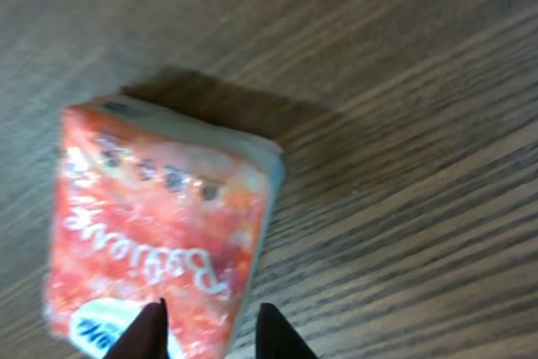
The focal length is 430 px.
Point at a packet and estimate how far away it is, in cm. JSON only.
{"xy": [170, 179], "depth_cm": 9.6}
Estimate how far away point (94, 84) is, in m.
0.126
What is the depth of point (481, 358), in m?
0.113
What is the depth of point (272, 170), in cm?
10.3
